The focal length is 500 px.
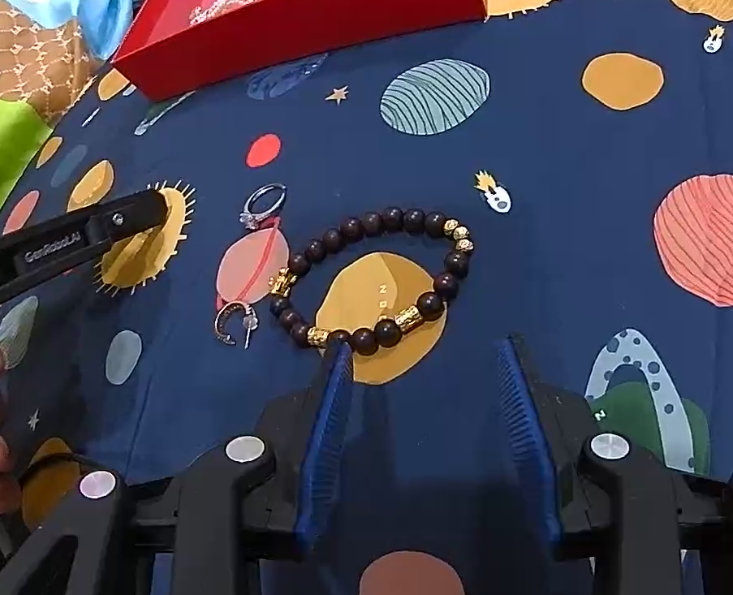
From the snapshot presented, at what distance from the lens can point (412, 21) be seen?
0.741 feet

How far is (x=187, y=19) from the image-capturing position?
1.101 ft

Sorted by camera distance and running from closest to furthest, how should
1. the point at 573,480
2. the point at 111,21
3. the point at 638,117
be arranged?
the point at 573,480
the point at 638,117
the point at 111,21

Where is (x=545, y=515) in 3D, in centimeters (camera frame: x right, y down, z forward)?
(2.7, 3.5, 7.1)

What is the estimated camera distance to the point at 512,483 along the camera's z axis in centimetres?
12.4

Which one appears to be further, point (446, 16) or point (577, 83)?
point (446, 16)

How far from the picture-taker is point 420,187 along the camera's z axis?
0.182 metres

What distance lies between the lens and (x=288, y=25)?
0.237m

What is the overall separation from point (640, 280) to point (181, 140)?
0.249 m

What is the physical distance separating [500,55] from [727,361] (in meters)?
0.161

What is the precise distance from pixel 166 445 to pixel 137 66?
23.8 centimetres

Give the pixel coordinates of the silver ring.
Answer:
(262, 204)

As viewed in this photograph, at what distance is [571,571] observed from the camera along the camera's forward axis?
0.107 meters

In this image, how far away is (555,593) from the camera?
0.347 feet

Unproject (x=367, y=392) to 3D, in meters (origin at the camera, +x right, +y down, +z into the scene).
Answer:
(0.000, 0.029, 0.154)

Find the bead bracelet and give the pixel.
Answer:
[378,279]

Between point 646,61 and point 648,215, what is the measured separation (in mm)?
80

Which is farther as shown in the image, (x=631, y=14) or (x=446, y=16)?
(x=446, y=16)

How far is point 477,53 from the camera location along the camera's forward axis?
0.677 ft
